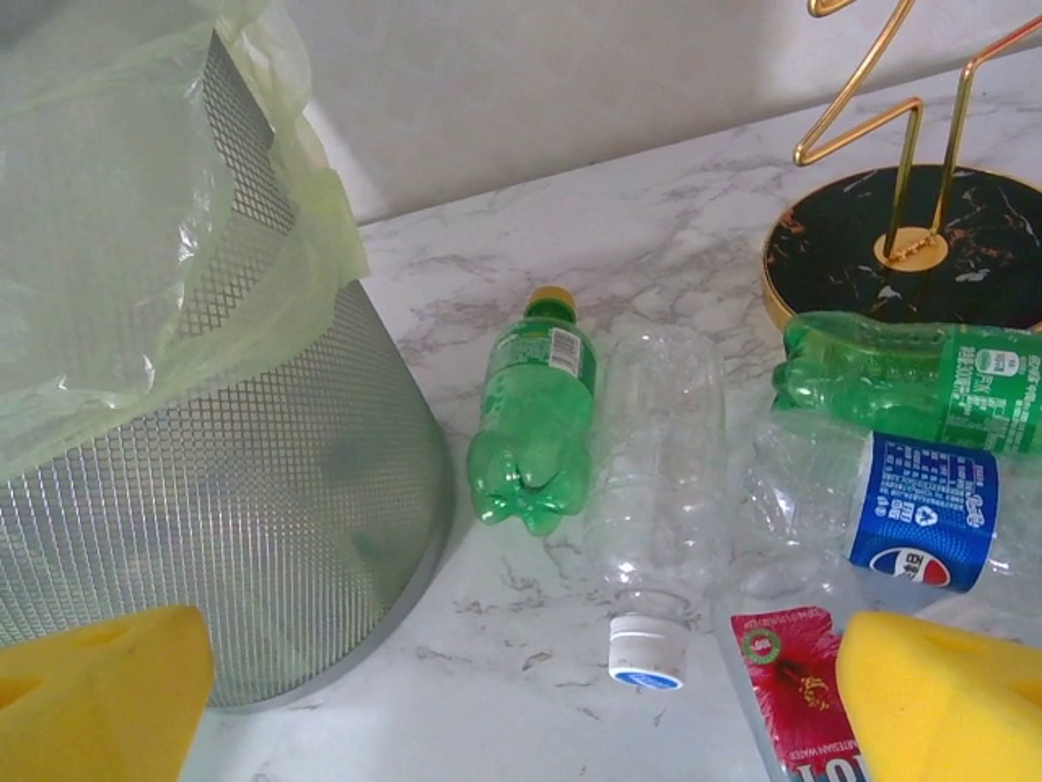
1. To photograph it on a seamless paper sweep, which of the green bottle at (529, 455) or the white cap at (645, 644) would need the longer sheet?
the green bottle
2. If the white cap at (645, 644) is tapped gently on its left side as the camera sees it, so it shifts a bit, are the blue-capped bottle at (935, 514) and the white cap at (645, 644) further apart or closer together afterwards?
closer together
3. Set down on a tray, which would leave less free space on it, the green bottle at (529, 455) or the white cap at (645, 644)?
the green bottle
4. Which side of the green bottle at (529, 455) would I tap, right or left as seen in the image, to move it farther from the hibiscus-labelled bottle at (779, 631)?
right
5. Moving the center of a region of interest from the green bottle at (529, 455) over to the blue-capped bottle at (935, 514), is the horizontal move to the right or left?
right
